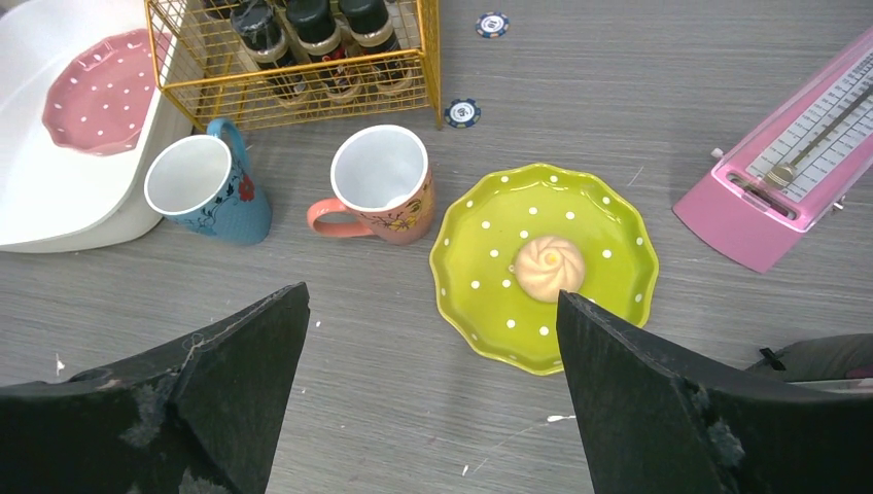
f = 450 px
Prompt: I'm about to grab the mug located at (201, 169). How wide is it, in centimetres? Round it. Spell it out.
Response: eight centimetres

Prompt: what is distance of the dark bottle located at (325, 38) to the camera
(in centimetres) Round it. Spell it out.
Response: forty-one centimetres

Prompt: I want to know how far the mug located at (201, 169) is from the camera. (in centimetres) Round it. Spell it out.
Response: forty-two centimetres

